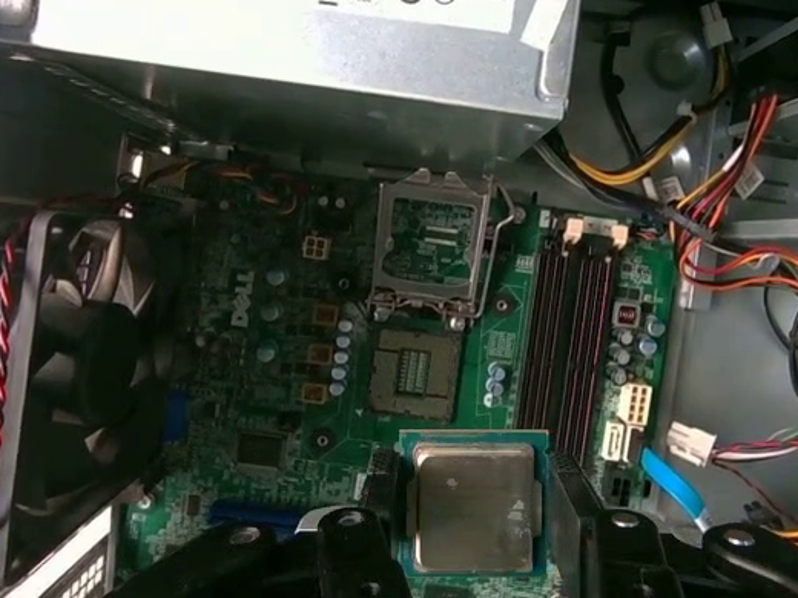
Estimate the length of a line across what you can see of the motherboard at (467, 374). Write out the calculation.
Real size ≈ 22.6 cm
Opposite edges: (181, 374), (662, 374)
Apparent size = 662 − 181 = 481 px
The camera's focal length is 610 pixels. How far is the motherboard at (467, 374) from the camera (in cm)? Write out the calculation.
Depth = focal length × real size ÷ apparent size = 610 × 22.6 ÷ 481 = 28.7 cm
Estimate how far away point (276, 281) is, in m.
0.276
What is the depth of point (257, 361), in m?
0.283
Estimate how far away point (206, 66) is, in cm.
14.4
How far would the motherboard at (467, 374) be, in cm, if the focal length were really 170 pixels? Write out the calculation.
Depth = focal length × real size ÷ apparent size = 170 × 22.6 ÷ 481 = 8.0 cm
